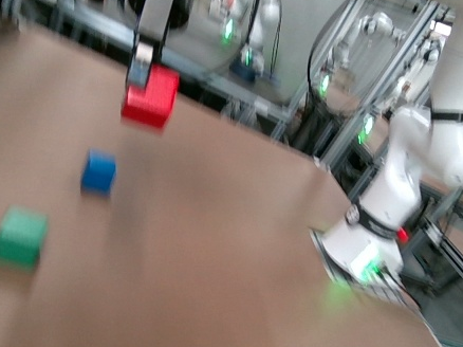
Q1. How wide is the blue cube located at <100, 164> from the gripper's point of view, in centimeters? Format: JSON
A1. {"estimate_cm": 5.0}

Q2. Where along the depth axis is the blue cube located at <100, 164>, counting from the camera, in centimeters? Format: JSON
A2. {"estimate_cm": 73.1}

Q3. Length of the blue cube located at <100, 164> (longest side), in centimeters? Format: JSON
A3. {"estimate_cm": 7.4}

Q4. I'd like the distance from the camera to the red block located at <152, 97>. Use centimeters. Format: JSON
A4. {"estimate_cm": 52.3}

